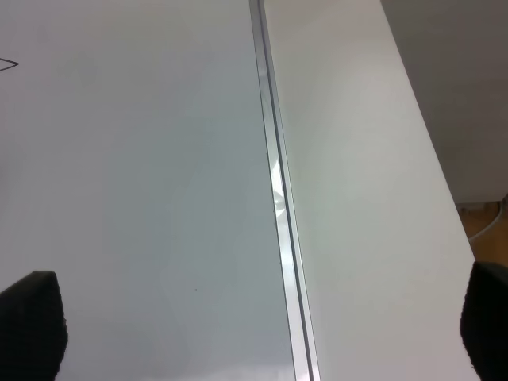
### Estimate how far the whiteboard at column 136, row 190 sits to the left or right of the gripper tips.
Left 10.1 centimeters.

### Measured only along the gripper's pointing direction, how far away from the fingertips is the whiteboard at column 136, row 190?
Around 30.9 centimeters.

